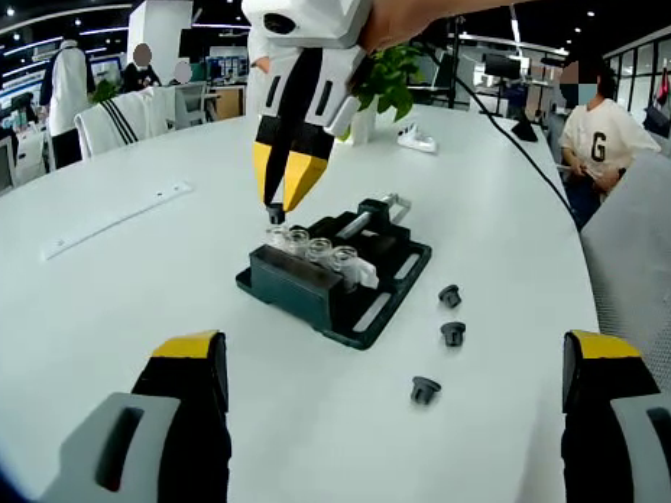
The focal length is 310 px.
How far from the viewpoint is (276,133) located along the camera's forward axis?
21.8 cm

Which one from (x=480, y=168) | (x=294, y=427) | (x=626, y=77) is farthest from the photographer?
(x=626, y=77)

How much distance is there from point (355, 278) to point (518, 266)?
0.189 metres

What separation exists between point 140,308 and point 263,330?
12.3cm

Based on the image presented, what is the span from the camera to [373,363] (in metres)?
0.201

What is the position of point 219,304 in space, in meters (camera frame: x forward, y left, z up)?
(0.250, 0.102, -0.048)

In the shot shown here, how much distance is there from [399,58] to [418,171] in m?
0.295

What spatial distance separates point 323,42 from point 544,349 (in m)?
0.284

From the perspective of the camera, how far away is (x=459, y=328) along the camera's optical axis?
208mm

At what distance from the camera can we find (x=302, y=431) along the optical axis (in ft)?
0.518

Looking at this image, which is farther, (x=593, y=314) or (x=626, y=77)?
(x=626, y=77)

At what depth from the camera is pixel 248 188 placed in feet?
1.554

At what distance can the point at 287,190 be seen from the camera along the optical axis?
0.221m

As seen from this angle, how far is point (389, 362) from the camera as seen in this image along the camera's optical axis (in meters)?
0.201

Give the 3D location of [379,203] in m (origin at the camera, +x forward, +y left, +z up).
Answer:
(0.317, -0.046, 0.051)

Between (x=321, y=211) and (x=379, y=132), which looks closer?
(x=321, y=211)

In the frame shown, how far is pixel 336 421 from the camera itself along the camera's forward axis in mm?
164

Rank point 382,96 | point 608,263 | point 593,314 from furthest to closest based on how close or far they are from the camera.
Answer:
point 382,96 > point 608,263 > point 593,314

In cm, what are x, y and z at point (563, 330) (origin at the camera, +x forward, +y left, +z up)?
(20.2, -18.7, -7.6)

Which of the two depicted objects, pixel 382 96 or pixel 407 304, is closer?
pixel 407 304

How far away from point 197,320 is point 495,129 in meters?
1.275

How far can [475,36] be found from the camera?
13.760 ft

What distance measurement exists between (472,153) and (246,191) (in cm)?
56.3
